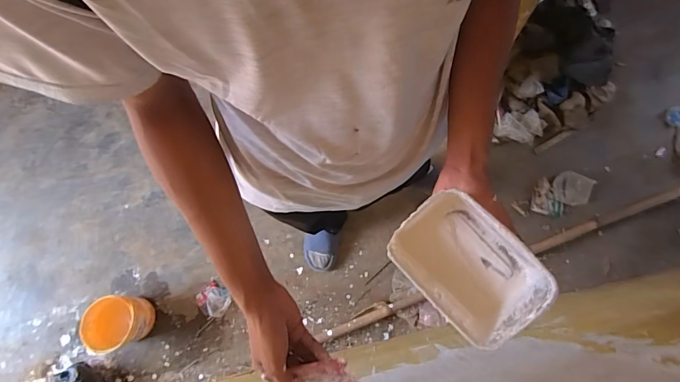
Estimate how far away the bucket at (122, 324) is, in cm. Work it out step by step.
Edges: (78, 324), (154, 324)
Actual size ≈ 23.9 cm
Size in the image = 154 − 78 = 76 px
Focal length ≈ 400 px
Distance from the camera = focal length × actual size / size in the image = 400 × 23.9 / 76 = 125.8 cm
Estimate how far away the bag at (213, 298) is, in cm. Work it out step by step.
Edges: (202, 289), (224, 314)
Actual size ≈ 11.5 cm
Size in the image = √((224 − 202)² + (314 − 289)²) = 33 px
Distance from the camera = focal length × actual size / size in the image = 400 × 11.5 / 33 = 139.4 cm
